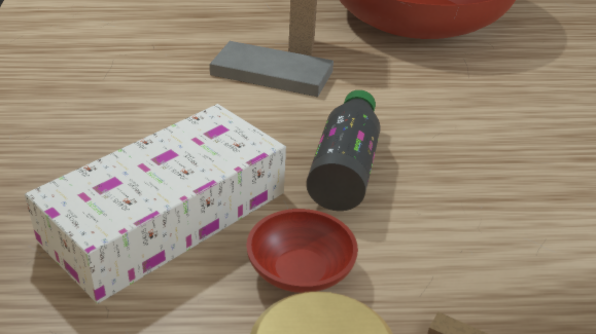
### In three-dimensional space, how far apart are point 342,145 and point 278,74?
Around 7.2 inches.

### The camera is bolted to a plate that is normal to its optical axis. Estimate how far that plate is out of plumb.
Around 37 deg.

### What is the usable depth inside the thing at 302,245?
Around 0.9 inches.

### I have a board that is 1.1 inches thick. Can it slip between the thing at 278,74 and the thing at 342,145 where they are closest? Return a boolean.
True

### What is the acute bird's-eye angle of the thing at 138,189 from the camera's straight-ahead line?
Around 43 deg.

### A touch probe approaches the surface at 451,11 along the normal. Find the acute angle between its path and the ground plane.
Around 4 deg.

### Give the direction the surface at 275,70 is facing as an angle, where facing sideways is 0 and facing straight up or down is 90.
Around 89 deg.

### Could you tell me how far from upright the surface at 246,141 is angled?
Around 90 deg.

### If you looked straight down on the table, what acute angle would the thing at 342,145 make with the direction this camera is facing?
Around 10 deg.

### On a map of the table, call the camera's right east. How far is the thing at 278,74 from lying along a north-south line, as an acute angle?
Around 74 deg.

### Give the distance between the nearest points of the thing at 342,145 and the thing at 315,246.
Around 1.3 inches.

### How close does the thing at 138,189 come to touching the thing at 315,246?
Around 1.2 inches.

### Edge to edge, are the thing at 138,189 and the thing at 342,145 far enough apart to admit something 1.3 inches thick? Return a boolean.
False

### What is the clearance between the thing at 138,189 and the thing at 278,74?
Around 4.8 inches.

